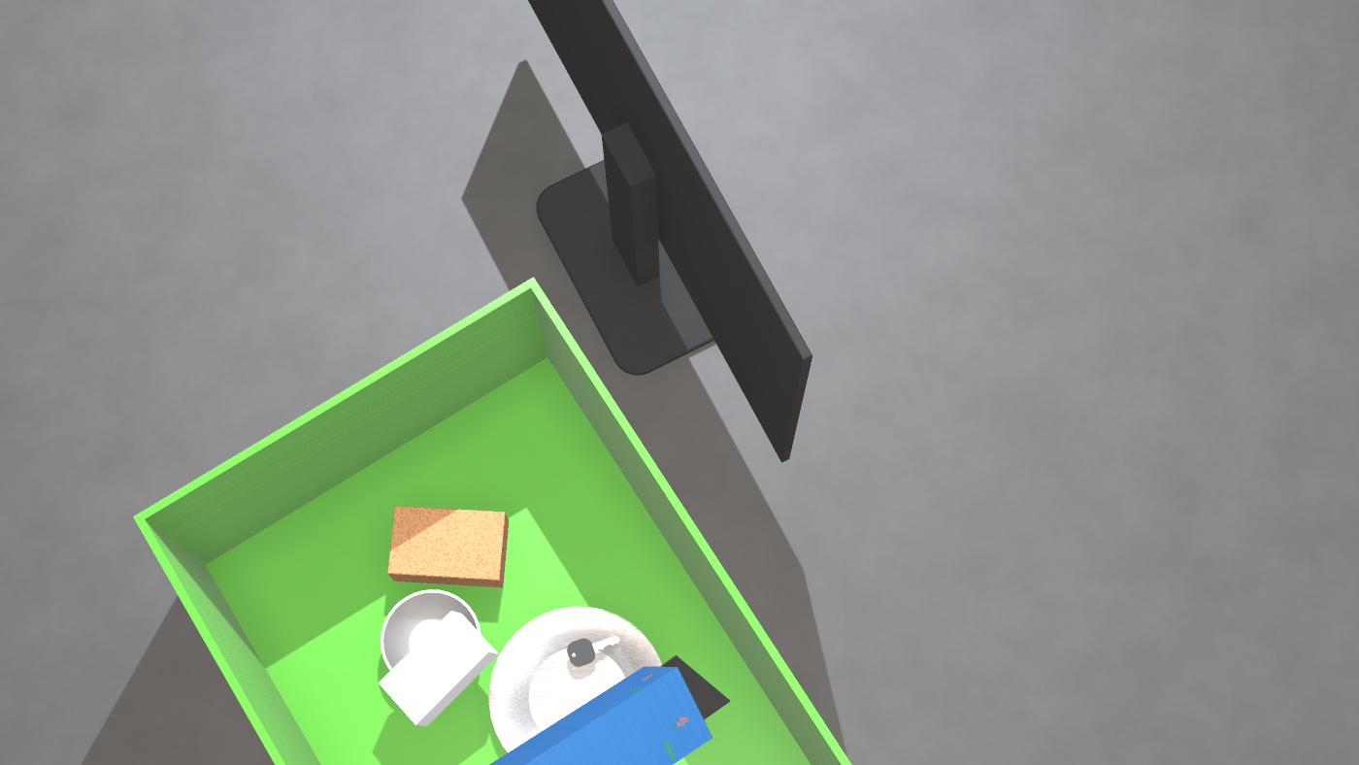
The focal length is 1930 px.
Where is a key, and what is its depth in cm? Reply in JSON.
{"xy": [587, 649], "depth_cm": 181.2}
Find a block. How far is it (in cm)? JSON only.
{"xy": [438, 669], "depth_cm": 175.2}
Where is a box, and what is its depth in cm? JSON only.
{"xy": [448, 547], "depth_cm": 181.3}
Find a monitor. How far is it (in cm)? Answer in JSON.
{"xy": [671, 212], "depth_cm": 169.1}
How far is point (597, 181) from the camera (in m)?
1.951
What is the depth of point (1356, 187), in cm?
195.8
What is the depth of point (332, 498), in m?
1.870
